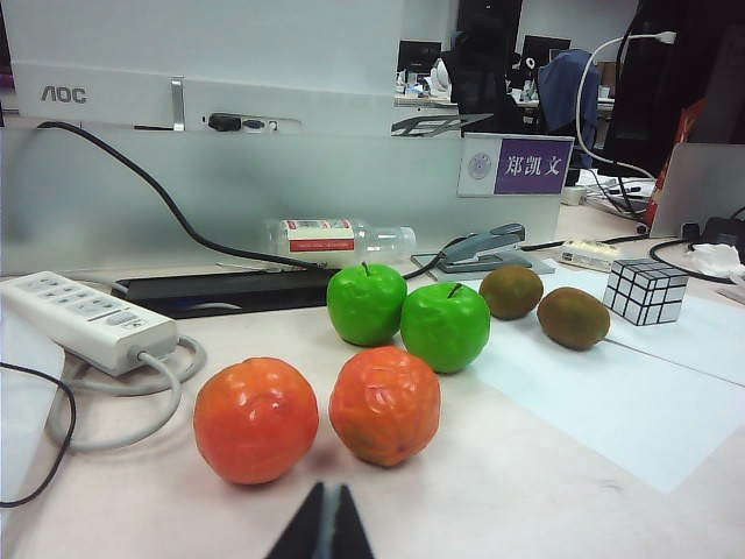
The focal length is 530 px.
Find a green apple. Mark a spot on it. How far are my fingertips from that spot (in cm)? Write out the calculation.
Where the fingertips would meet: pixel (330, 492), depth ≈ 9.5 cm
Green apple: pixel (446, 317), depth ≈ 44.4 cm
Forward = object depth - fingertip depth = 44.4 - 9.5 = 34.9 cm
Right of the fingertips ≈ 6.3 cm
Down from the fingertips ≈ -0.7 cm
Straight-line distance = √(forward² + right² + down²) = √(34.9² + 6.3² + (-0.7)²) = 35.5 cm
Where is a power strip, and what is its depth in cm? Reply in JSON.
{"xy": [101, 328], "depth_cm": 42.1}
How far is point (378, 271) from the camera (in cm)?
50.5
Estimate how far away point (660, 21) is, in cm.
98.7
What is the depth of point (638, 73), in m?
1.029
